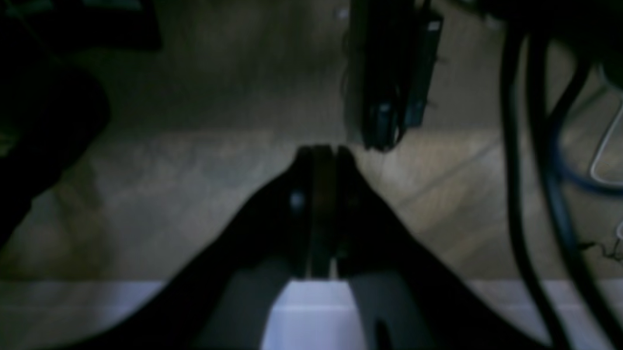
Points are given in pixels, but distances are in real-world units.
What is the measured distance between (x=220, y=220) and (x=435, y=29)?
70.5 cm

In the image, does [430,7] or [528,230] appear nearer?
[430,7]

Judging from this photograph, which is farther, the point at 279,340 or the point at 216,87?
the point at 279,340

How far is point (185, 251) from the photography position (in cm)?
100.3

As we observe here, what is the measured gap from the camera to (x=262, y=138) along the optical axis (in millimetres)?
726

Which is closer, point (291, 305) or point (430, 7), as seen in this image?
point (430, 7)

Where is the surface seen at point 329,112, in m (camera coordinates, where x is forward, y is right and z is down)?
(0.681, 0.039, -0.133)

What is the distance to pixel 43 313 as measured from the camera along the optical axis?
976mm

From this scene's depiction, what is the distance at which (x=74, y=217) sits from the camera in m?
0.91

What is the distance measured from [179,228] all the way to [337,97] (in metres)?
0.61

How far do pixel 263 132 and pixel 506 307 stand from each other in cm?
97.5

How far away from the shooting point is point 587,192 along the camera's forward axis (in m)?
0.84

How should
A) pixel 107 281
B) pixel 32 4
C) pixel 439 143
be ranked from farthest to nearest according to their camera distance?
pixel 107 281, pixel 439 143, pixel 32 4

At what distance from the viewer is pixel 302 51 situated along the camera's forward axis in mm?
602

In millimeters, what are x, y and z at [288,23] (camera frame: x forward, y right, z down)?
(573, -40, -270)

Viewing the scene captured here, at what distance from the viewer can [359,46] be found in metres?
0.59

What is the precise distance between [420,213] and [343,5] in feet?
1.89

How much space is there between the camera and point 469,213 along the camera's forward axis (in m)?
0.88

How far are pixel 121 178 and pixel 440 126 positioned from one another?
787 mm

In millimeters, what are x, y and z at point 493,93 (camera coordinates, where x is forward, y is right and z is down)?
(664, 381, -171)

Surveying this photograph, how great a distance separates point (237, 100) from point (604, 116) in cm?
81.3

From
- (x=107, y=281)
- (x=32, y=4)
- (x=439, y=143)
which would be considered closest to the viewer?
(x=32, y=4)

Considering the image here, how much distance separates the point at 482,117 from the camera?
702 mm
